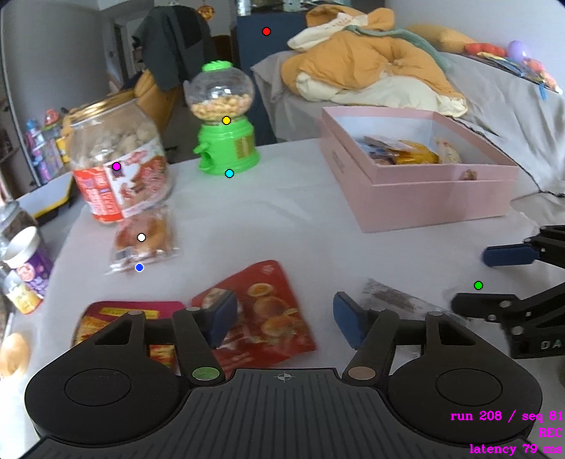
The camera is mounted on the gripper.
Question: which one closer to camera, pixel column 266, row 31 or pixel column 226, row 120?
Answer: pixel column 226, row 120

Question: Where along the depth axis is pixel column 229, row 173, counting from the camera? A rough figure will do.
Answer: 0.34 m

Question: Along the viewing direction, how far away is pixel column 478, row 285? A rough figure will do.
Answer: 0.17 m

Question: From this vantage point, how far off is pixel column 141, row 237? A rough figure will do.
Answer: 0.21 m

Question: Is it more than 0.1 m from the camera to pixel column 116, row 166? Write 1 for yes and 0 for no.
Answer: 1

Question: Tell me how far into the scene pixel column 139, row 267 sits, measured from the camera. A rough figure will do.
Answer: 0.21 m

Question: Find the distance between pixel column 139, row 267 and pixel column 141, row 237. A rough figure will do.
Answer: 0.03 m

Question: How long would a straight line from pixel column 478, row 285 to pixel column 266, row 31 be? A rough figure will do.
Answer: 1.53 m

